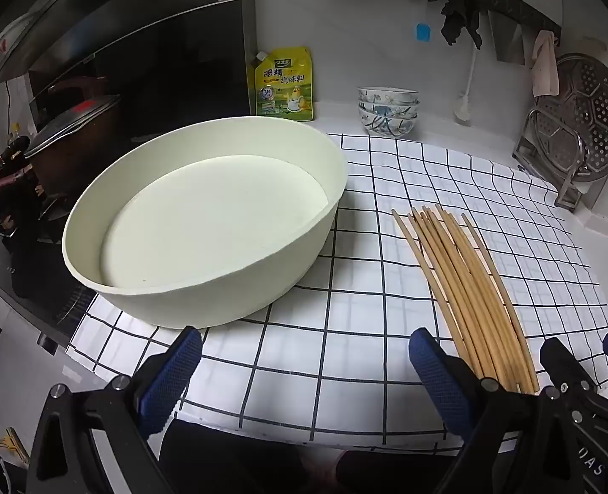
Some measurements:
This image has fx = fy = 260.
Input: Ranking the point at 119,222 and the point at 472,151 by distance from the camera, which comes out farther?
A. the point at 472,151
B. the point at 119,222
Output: A
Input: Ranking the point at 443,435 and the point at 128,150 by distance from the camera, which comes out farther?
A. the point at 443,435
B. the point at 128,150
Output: B
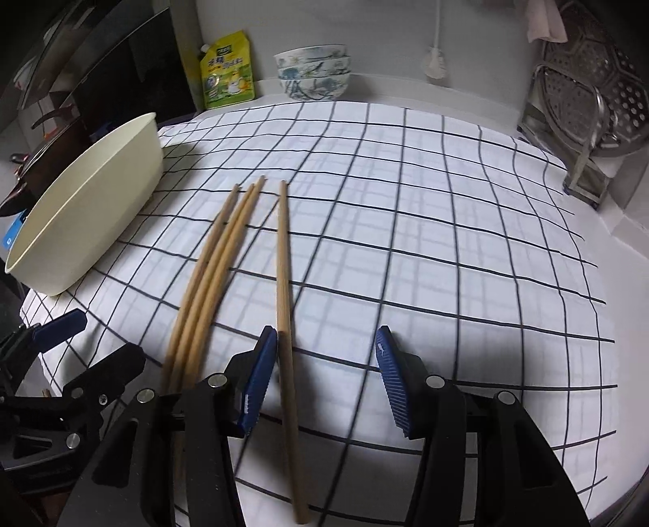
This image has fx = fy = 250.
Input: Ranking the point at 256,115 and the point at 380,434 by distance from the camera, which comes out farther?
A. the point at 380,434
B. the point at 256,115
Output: B
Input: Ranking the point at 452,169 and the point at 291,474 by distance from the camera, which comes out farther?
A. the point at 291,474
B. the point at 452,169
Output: B
